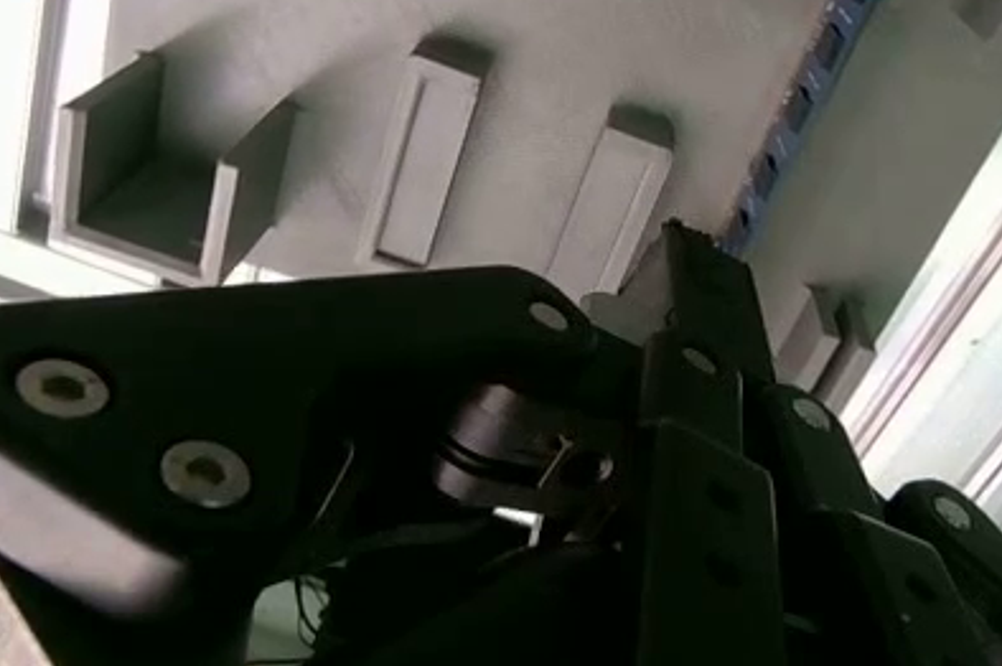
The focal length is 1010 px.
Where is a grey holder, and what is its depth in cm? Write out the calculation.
Position in the image: (143, 204)
Opposite edges: (58, 131), (277, 208)
Size in the image = sqrt((277 - 58)^2 + (208 - 131)^2) = 232 px
True size ≈ 5.1 cm
Depth = focal length * true size / size in the image = 1010 * 5.1 / 232 = 22.2 cm
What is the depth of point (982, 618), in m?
0.11
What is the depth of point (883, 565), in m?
0.09
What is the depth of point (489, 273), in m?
0.12
